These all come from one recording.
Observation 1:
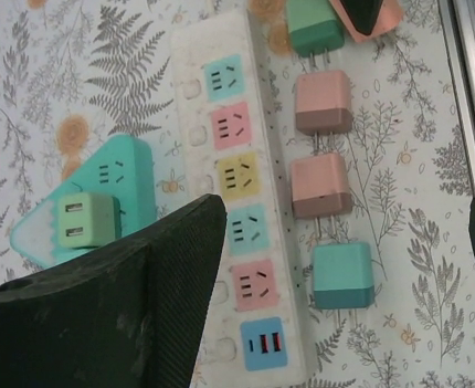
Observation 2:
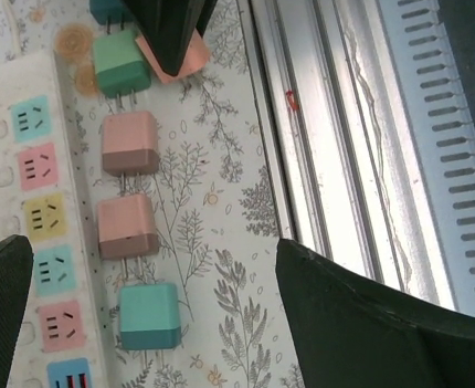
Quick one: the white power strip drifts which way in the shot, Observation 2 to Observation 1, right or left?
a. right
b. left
a. right
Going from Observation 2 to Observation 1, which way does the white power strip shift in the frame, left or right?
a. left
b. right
b. right
